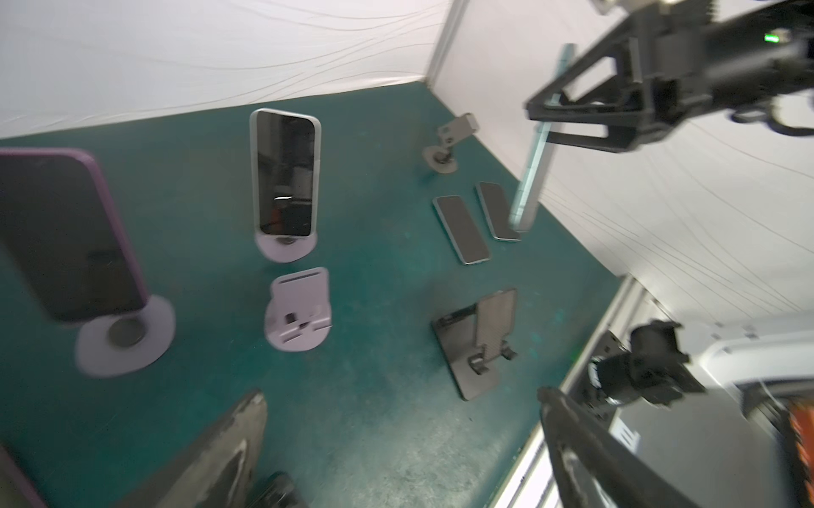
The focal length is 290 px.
Find the gripper displacement, left-right and up-down in the camera view, that aligns it with the purple-edged phone at [72, 216].
a. right by 25.9 cm; up by 0.6 cm b. left by 25.9 cm; up by 0.6 cm
Answer: b. left by 25.9 cm; up by 0.6 cm
What advance is still needed to bring the fingertips level with the purple-edged phone at [72, 216]?
a. 7.2 cm b. 29.8 cm c. 14.6 cm
Answer: c. 14.6 cm
